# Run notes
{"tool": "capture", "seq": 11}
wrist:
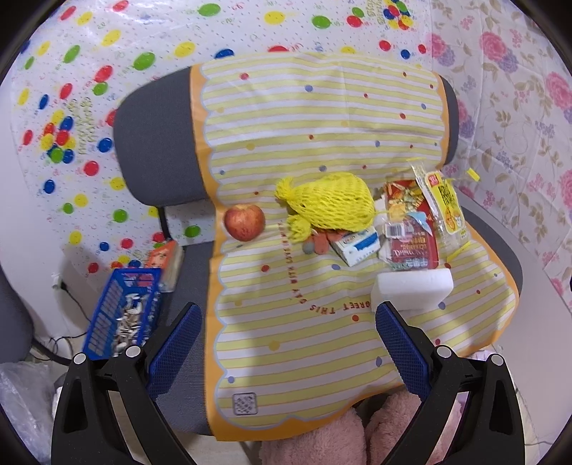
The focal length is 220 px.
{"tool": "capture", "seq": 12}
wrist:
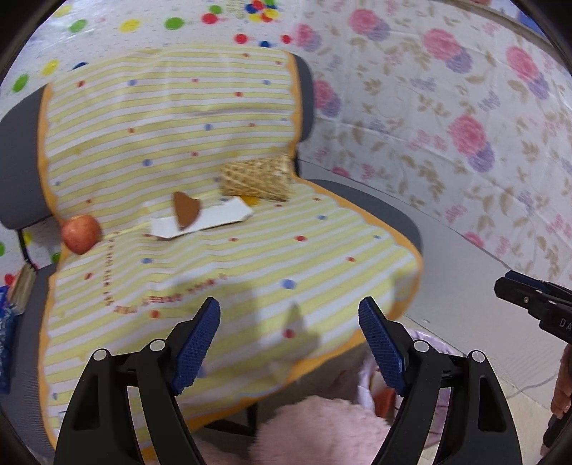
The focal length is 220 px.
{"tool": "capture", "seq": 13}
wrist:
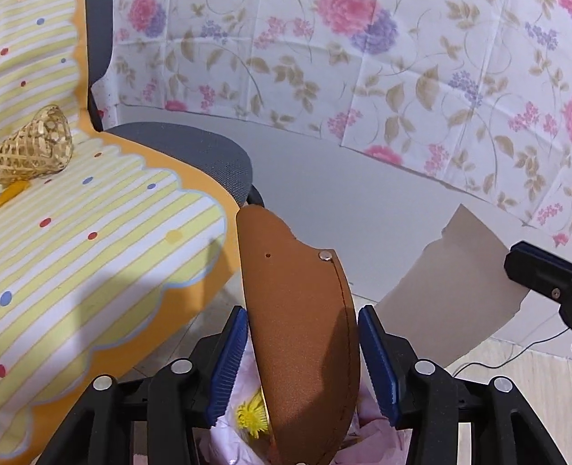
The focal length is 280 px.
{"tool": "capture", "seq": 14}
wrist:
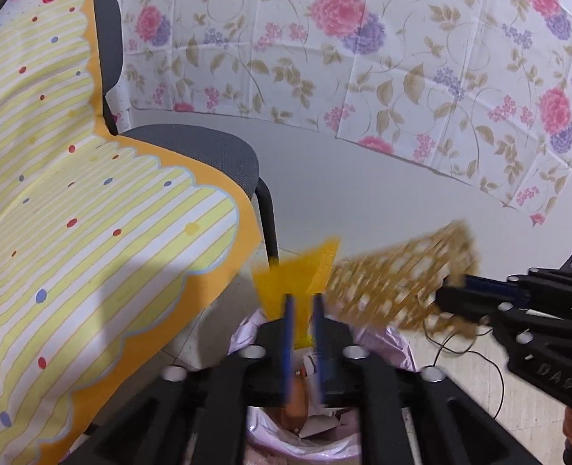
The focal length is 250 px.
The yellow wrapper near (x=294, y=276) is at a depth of 14.1 cm.
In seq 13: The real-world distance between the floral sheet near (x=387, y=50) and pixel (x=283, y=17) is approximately 20.1 cm.
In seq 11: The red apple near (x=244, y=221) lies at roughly 39.6 cm from the camera.
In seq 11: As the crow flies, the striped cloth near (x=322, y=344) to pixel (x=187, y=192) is 36.4 cm.
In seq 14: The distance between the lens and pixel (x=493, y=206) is 45.6 cm.
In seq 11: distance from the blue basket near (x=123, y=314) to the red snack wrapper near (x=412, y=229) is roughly 50.1 cm
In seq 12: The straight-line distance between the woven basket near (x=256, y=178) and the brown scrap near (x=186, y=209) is 14.0 cm.
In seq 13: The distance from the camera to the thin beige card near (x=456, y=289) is 13.9 cm.
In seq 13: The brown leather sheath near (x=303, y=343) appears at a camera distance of 10.4 cm.
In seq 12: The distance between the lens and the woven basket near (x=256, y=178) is 39.7 cm.
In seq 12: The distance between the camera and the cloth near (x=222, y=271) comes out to 24.6 cm.
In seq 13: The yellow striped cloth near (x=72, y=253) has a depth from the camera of 17.9 cm.
